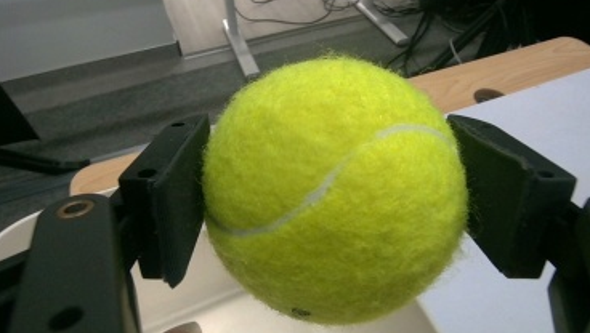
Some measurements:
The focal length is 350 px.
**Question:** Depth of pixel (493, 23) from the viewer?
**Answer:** Close to 1.43m.

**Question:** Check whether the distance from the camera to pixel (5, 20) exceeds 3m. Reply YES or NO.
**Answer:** NO

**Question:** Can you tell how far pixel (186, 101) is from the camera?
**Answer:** Roughly 1.50m from the viewpoint.

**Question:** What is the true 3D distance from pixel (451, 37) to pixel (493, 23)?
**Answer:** It's about 0.41m.

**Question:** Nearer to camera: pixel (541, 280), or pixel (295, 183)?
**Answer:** Should be pixel (295, 183).

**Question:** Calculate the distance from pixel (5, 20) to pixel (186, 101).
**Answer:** Roughly 0.74m.

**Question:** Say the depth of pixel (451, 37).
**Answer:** The camera is 1.83m from pixel (451, 37).

